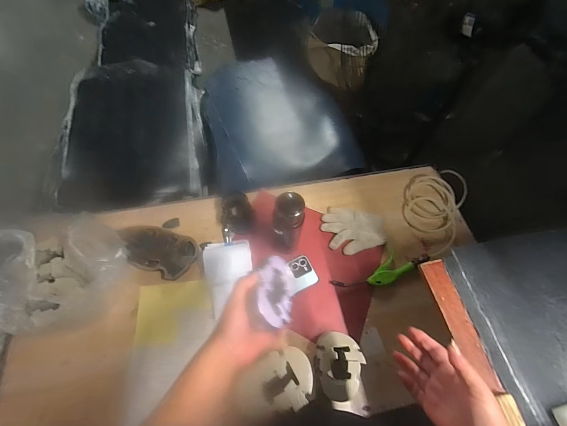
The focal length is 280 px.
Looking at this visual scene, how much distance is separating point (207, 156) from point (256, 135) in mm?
302

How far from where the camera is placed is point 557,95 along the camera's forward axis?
22.26 inches

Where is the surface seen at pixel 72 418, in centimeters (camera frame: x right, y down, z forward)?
(-45.6, 44.5, 60.5)

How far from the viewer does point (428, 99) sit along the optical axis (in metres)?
1.063

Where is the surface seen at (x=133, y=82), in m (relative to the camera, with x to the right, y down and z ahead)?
(-0.814, -0.706, 1.490)

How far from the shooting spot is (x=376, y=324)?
0.696m

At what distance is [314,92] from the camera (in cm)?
145.0

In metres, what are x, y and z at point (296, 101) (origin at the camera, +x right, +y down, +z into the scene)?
(0.066, -0.570, 1.403)

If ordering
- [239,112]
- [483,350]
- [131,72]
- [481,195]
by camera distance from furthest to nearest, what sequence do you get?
[131,72] → [239,112] → [481,195] → [483,350]

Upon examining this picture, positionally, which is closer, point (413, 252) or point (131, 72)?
point (413, 252)

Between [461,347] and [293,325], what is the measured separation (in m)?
0.360

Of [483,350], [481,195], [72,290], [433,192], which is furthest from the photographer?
[433,192]

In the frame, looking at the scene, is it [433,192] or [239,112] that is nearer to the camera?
[433,192]

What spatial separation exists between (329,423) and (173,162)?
115.7 centimetres

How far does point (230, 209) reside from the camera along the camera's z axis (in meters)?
0.803

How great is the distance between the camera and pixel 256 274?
0.399 m

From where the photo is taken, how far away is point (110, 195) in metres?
1.243

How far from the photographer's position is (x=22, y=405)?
0.601m

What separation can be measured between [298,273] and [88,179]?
1.083 metres

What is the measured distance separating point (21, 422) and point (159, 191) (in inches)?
32.78

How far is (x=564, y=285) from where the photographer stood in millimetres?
484

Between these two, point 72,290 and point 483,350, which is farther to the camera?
point 72,290

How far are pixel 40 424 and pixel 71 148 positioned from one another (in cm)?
107.9
